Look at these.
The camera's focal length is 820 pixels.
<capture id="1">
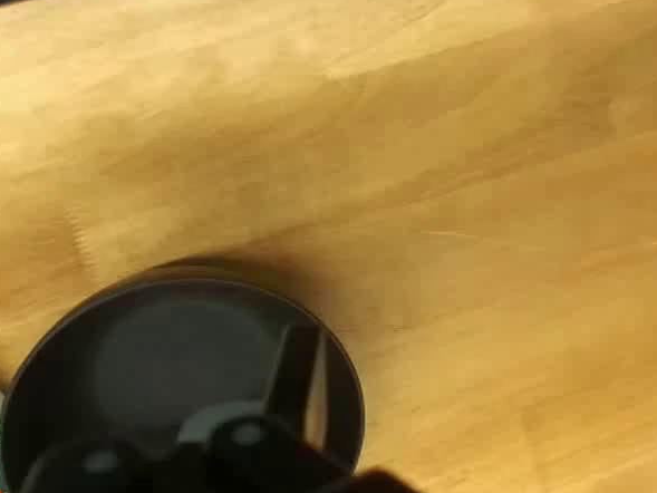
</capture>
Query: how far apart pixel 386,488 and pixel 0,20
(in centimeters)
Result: 35.2 centimeters
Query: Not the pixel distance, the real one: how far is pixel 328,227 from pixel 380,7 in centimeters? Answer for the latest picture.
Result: 11.7 centimeters
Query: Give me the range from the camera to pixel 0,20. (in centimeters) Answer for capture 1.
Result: 38.4 centimeters
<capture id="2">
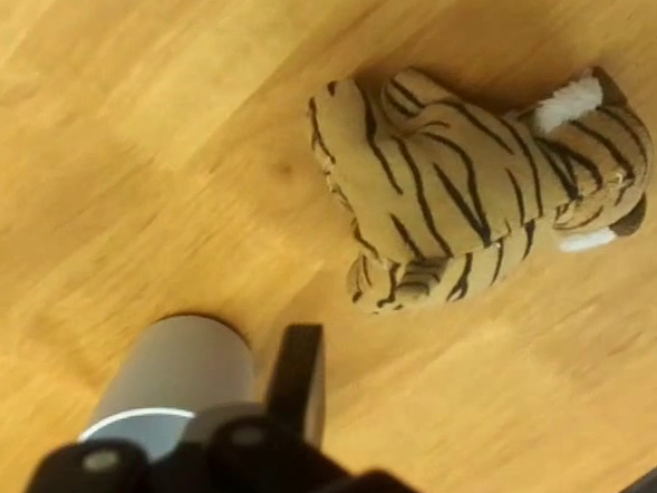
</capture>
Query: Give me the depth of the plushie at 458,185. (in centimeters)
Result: 27.9 centimeters
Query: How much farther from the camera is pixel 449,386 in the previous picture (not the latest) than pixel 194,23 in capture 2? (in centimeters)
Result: 16.8 centimeters
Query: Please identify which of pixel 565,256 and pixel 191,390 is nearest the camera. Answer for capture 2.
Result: pixel 191,390
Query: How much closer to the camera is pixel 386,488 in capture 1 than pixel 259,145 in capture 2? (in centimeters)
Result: 25.2 centimeters
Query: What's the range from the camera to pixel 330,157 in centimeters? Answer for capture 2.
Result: 28.9 centimeters
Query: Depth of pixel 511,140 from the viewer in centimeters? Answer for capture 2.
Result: 28.6 centimeters
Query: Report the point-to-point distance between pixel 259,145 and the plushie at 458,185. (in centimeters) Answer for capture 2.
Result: 10.2 centimeters
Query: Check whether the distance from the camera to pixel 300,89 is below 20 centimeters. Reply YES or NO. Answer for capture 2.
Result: NO
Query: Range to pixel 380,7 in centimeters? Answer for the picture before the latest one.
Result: 41.3 centimeters
